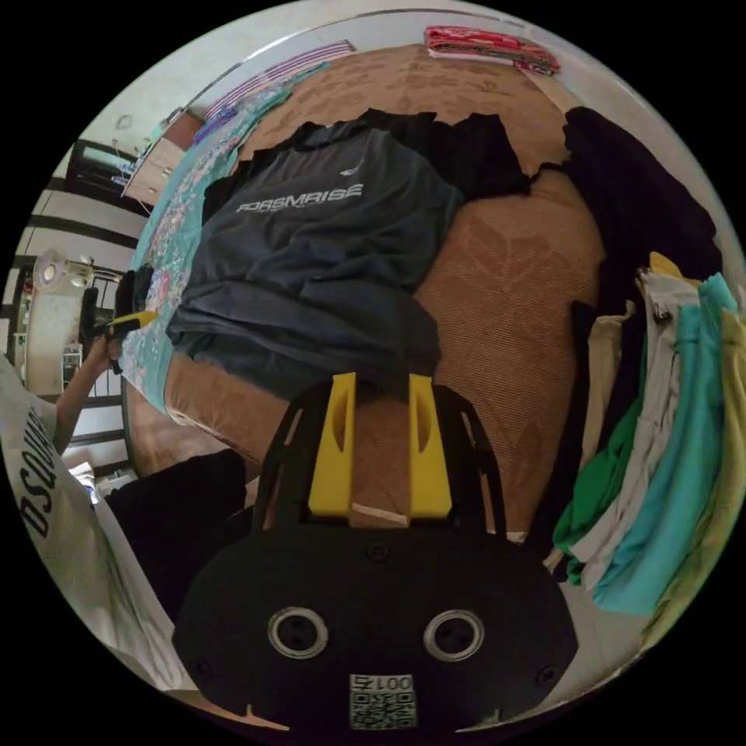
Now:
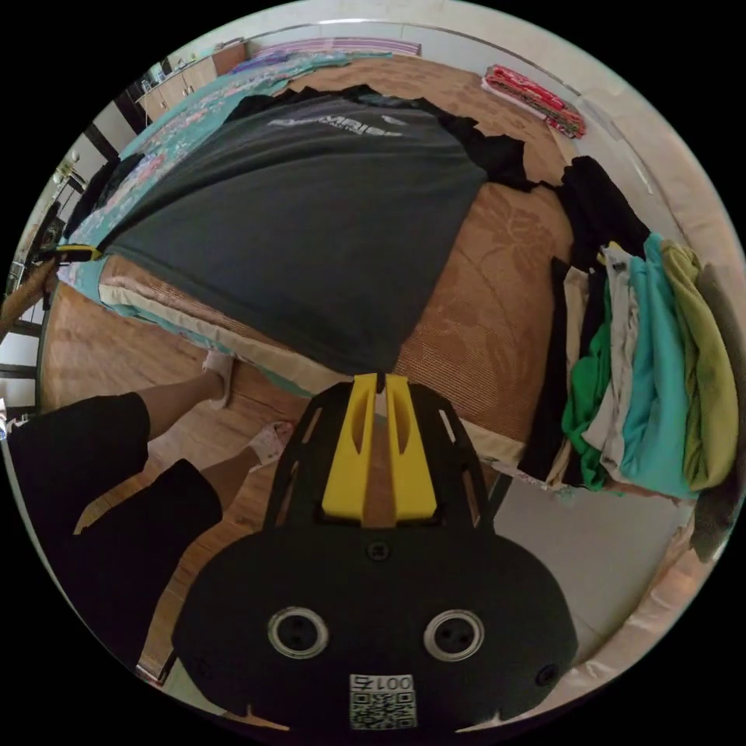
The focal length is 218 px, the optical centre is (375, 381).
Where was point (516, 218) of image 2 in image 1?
[514, 259]
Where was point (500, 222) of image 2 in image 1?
[491, 278]
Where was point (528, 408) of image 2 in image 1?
[528, 505]
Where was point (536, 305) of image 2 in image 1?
[546, 388]
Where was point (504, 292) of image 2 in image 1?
[497, 390]
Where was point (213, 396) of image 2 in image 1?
hidden
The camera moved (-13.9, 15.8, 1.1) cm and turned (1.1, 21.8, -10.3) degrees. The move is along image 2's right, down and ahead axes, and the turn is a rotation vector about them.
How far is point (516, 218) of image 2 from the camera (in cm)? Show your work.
Same point in image 1: (514, 259)
Lens distortion: too large to triangulate
Estimated depth ≈ 27.3 cm
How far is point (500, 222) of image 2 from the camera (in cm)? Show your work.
Same point in image 1: (491, 278)
Lens distortion: too large to triangulate
Estimated depth ≈ 27.0 cm
